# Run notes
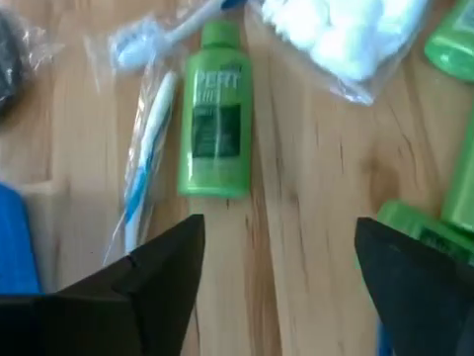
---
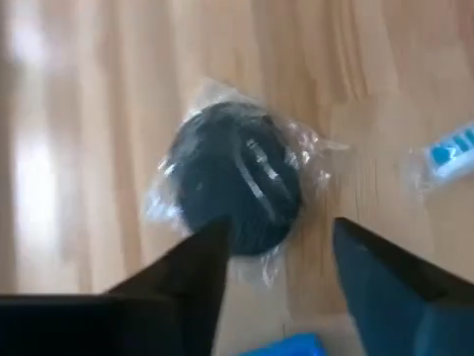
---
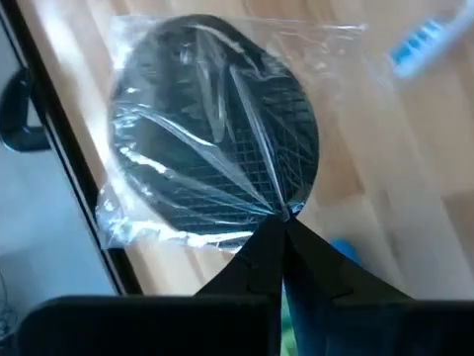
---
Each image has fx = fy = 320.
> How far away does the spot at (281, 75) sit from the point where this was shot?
approx. 12.6 cm
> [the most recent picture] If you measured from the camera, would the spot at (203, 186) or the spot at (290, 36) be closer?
the spot at (203, 186)
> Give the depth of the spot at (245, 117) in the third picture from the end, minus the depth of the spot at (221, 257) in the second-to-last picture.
8.4 cm
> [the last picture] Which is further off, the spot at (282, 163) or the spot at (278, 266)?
the spot at (282, 163)
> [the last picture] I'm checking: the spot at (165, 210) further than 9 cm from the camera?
yes
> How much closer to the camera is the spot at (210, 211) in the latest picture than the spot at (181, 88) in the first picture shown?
7.9 cm
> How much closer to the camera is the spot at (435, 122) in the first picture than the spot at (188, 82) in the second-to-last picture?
4.8 cm
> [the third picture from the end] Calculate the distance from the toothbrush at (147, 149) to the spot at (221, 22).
approx. 8.7 cm
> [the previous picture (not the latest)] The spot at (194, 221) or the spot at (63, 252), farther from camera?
the spot at (63, 252)
